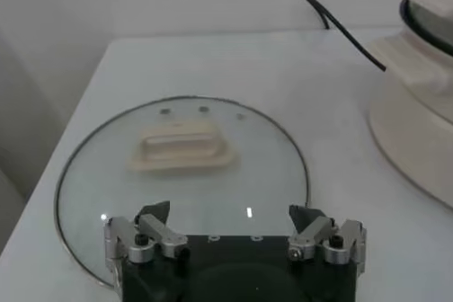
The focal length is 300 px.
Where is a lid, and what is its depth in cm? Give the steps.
Position in the image: (196, 152)
Edges: (56, 214), (296, 147)
Size in the image = sqrt((296 - 56)^2 + (214 - 147)^2) = 249 px
True size ≈ 28.4 cm
Distance = focal length * true size / size in the image = 300 * 28.4 / 249 = 34.2 cm
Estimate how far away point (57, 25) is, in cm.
58.6
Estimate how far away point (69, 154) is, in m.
0.373
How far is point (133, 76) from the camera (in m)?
0.503
